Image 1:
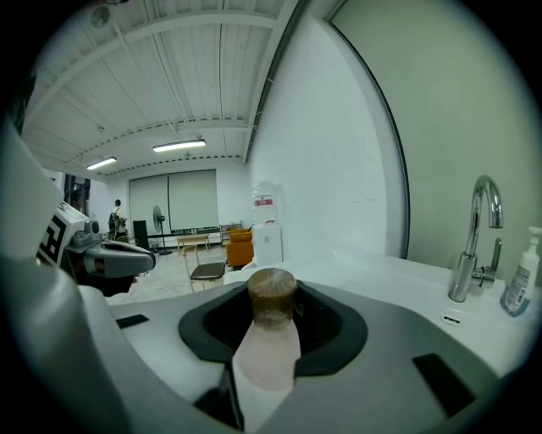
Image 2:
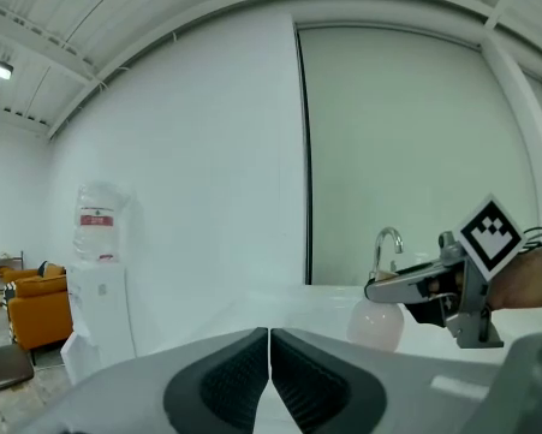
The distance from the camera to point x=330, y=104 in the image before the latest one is 0.49 m.
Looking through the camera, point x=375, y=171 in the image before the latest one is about 0.36 m away.
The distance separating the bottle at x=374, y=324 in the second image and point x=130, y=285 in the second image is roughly 1.24 m.
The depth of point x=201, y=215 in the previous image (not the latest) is 4.06 m.
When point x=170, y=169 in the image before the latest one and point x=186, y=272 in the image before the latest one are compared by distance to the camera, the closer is point x=186, y=272 in the image before the latest one.
